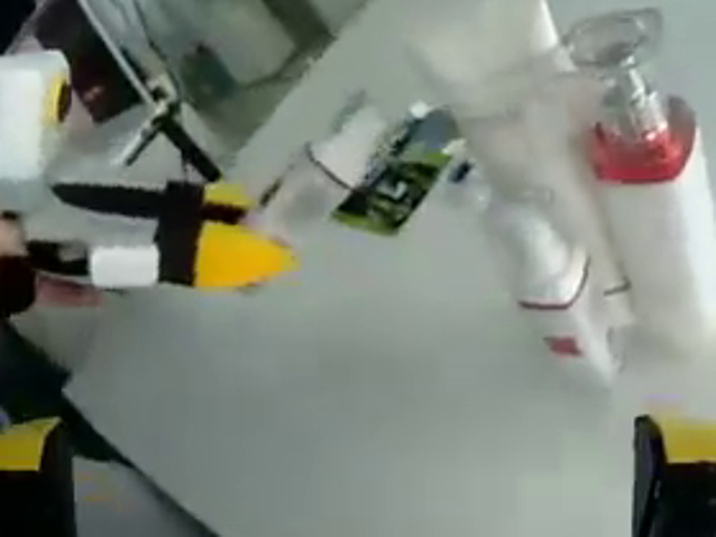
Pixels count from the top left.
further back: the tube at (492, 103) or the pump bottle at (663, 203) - the tube
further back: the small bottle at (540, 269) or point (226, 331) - point (226, 331)
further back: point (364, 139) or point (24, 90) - point (364, 139)
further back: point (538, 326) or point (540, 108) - point (538, 326)
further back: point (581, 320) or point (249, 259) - point (249, 259)
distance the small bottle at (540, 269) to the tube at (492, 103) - 0.066 m
